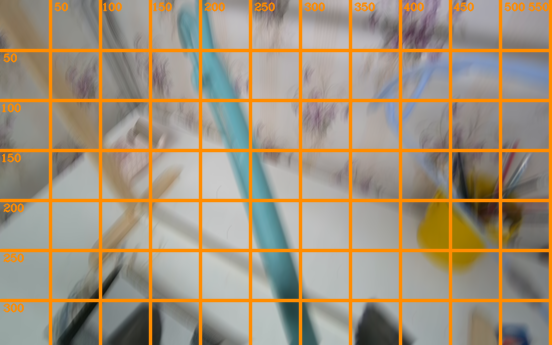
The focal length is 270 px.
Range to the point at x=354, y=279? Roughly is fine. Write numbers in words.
Forty-five centimetres.
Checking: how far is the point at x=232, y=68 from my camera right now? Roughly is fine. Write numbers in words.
Fifty-five centimetres.
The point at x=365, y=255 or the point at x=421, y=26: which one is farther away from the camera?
The point at x=365, y=255.
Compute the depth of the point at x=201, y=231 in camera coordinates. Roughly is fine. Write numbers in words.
Fifty centimetres.
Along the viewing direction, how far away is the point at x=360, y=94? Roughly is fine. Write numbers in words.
Forty-seven centimetres.
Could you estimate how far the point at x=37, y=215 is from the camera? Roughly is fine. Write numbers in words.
Fifty-two centimetres.
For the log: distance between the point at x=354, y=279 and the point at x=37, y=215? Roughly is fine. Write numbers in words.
Sixty-three centimetres.
